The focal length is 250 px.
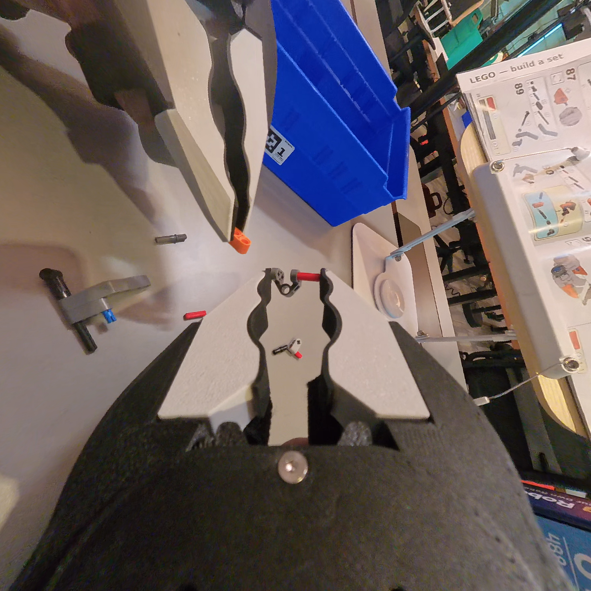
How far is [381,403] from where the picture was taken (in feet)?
0.21

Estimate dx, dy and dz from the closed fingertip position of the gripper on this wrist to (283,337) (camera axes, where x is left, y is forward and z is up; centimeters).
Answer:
(1.3, 9.8, -5.8)

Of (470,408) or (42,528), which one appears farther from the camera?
(42,528)

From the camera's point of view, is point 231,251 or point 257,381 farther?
point 231,251

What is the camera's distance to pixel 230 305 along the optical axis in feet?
0.33

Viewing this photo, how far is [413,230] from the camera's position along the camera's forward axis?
0.53 meters

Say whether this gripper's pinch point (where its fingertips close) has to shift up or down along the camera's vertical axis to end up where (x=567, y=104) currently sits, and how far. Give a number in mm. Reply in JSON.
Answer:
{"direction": "up", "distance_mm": 183}

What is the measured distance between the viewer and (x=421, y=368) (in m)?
0.07

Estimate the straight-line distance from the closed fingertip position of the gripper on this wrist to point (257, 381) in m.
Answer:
0.09

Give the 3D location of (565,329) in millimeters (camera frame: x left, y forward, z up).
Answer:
(-235, 216, -29)

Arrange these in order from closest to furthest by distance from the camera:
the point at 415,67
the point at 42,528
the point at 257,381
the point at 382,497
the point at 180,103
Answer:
1. the point at 382,497
2. the point at 257,381
3. the point at 180,103
4. the point at 42,528
5. the point at 415,67

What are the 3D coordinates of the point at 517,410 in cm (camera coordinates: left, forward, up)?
(-97.7, 108.9, -50.4)

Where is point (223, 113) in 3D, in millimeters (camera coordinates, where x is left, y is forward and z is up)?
(40, 138, 102)

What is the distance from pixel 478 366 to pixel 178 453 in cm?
148.2

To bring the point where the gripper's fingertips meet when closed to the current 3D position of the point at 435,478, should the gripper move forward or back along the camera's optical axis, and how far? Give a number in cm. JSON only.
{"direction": "back", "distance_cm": 10.4}

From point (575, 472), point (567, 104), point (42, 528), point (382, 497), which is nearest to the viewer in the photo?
point (382, 497)

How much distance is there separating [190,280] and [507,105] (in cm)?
37.2

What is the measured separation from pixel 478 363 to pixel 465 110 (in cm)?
237.8

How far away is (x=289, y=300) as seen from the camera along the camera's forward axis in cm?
26.9

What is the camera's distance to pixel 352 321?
0.307 ft

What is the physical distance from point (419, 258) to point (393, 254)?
15.2 centimetres

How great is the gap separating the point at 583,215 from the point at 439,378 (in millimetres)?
294

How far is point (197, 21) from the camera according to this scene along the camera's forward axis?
0.340ft

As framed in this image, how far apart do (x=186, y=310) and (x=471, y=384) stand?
1438 mm

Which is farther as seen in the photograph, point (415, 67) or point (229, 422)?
point (415, 67)

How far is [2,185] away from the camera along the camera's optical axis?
0.492 ft

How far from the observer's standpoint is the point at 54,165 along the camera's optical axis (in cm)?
16.9
